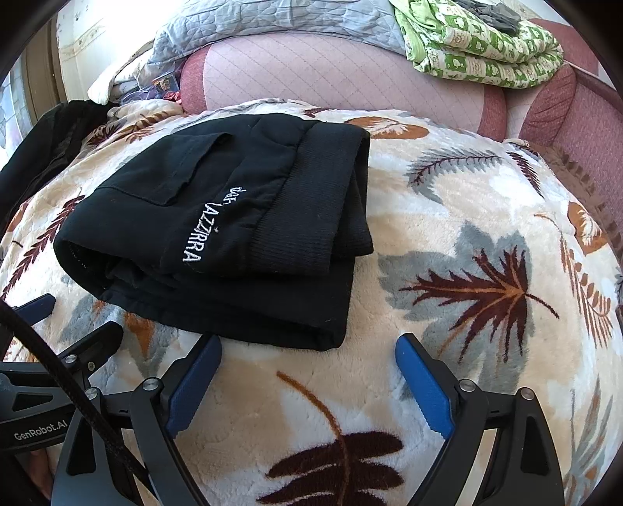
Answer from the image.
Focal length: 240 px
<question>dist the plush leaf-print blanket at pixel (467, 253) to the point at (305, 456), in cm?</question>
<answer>Approx. 16.7 centimetres</answer>
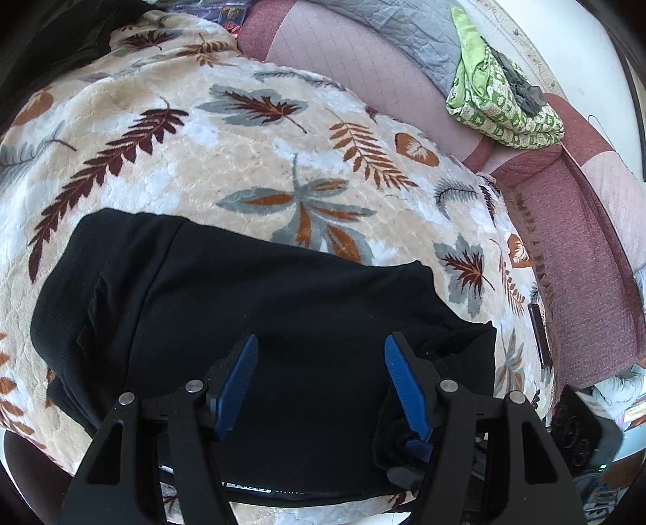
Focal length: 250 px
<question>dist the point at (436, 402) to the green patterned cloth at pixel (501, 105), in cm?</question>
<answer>Approx. 65.9 centimetres</answer>
